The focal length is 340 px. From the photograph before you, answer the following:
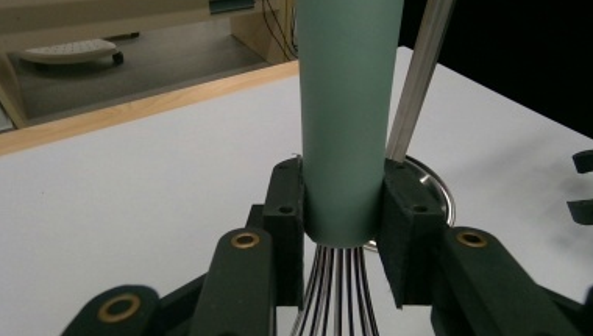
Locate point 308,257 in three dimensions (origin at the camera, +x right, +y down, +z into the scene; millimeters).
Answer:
(10, 77, 292)

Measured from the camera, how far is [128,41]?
6.716ft

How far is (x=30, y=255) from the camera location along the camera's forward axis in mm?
279

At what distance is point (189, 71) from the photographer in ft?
5.995

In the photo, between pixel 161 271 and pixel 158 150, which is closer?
pixel 161 271

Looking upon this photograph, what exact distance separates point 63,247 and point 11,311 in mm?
55

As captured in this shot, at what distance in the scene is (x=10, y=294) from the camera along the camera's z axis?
0.255m

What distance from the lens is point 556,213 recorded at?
0.346 m

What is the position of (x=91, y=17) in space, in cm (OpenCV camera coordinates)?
(-76.4, -55.9, 127.0)

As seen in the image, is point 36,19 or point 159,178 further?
point 36,19

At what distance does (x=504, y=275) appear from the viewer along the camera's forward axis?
0.059m

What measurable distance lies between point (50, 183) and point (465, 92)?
0.558 meters

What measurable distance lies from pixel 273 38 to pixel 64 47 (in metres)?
1.033

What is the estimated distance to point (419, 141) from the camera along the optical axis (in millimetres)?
423

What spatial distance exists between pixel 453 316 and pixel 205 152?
346mm

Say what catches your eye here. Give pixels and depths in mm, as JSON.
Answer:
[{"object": "handle", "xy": [348, 107], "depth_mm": 79}]

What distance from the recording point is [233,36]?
2.188 meters

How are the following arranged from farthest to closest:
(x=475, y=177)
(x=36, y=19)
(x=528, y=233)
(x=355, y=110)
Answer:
(x=36, y=19) → (x=475, y=177) → (x=528, y=233) → (x=355, y=110)
